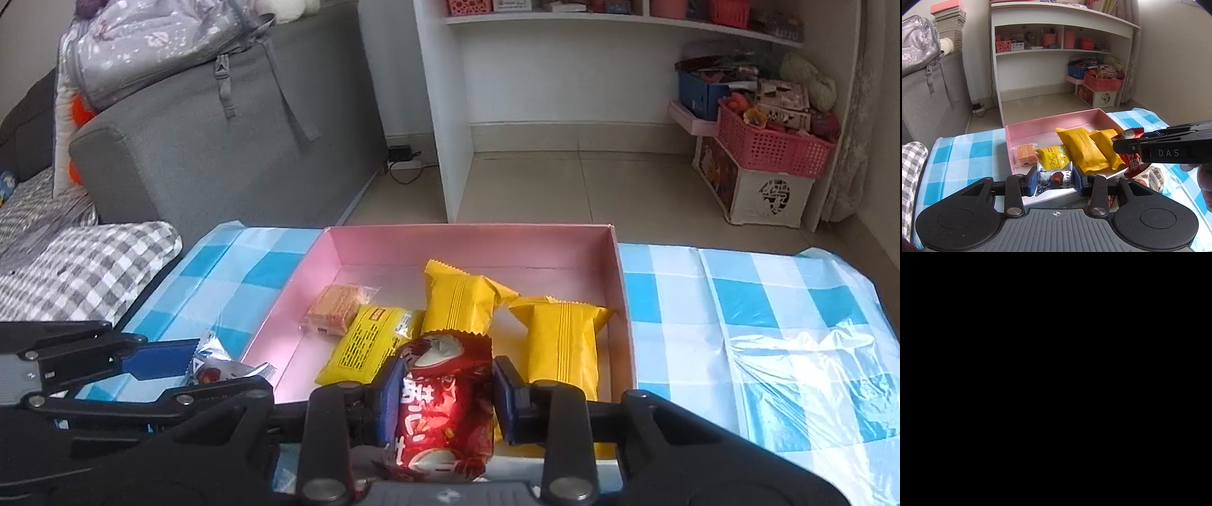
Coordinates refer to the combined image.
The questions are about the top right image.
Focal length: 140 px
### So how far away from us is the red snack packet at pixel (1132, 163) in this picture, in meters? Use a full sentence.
The camera sees the red snack packet at pixel (1132, 163) at a depth of 0.163 meters.

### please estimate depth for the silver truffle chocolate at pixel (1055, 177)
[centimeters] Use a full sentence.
The z-distance from the camera to the silver truffle chocolate at pixel (1055, 177) is 13.4 centimeters.

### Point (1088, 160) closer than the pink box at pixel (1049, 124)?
yes

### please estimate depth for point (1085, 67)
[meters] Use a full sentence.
From the viewpoint of this photo, point (1085, 67) is 1.058 meters away.

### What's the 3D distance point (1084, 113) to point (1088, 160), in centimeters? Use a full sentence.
Taking depth into account, point (1084, 113) and point (1088, 160) are 15.4 centimeters apart.

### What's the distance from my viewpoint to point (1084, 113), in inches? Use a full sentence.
The estimated depth of point (1084, 113) from the camera is 14.6 inches.

